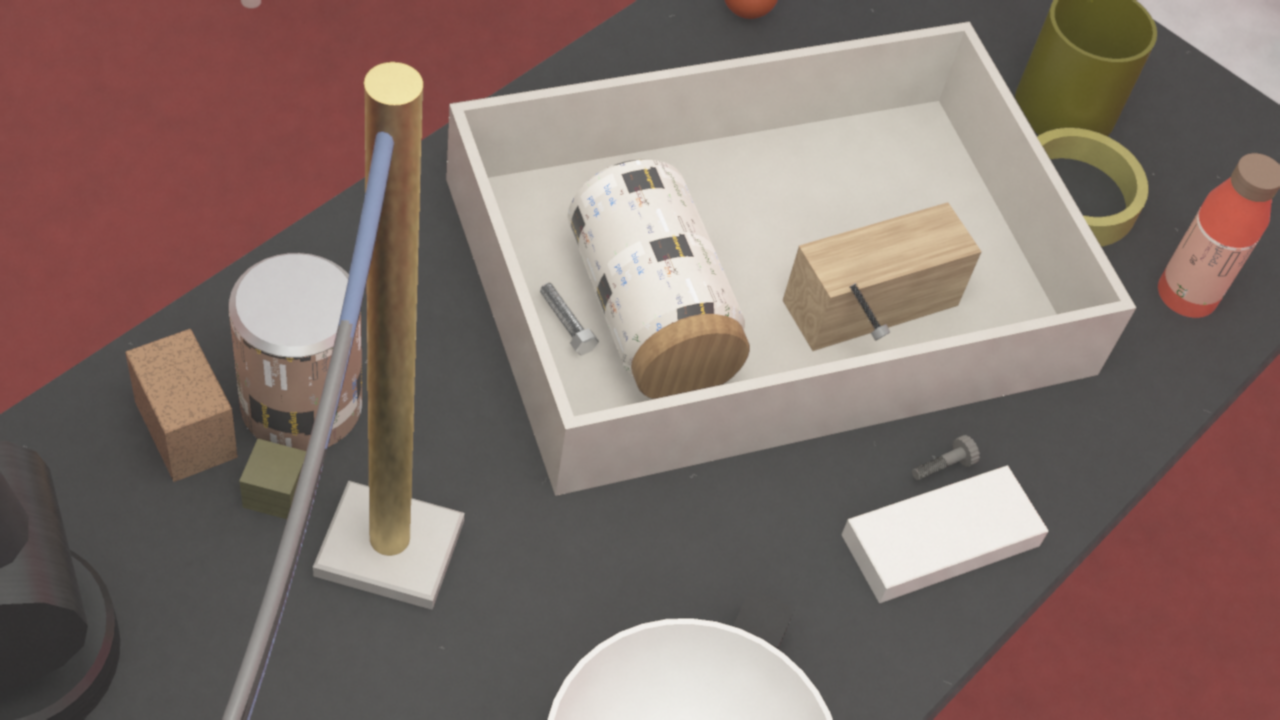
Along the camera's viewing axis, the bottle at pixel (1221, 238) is 117.6 centimetres out.
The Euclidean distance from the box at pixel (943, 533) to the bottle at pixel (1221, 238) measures 28.2 centimetres.
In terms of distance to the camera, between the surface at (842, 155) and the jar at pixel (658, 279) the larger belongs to the surface at (842, 155).
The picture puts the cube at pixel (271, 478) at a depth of 104.7 centimetres.
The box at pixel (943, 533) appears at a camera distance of 109.2 centimetres.
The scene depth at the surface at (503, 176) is 123.7 centimetres.
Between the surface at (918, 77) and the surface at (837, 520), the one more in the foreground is the surface at (837, 520).
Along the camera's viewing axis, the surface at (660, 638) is 100.1 centimetres out.
